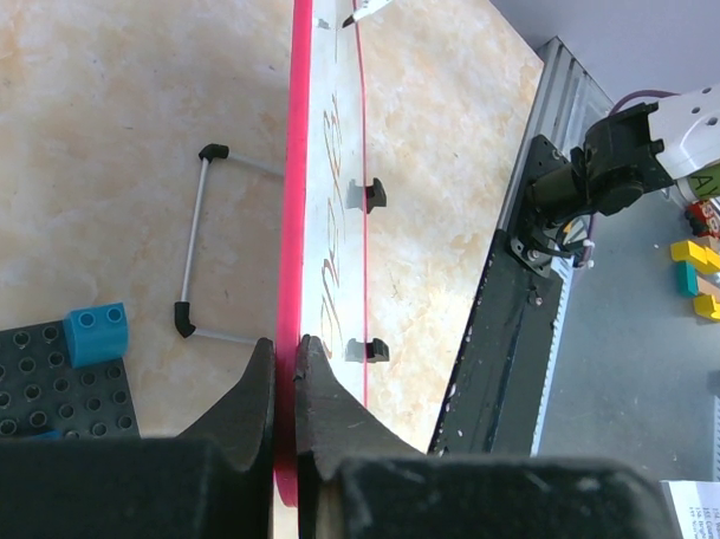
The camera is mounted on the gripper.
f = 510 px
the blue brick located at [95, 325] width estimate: 1.4 inches
